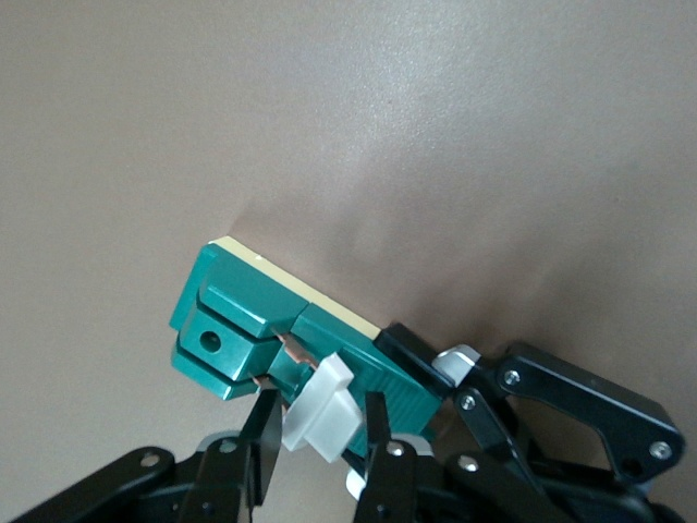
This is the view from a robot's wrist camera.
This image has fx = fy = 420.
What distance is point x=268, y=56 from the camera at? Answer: 17.7 centimetres
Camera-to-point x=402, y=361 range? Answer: 16.8 centimetres
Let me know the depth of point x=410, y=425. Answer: 16.8 centimetres
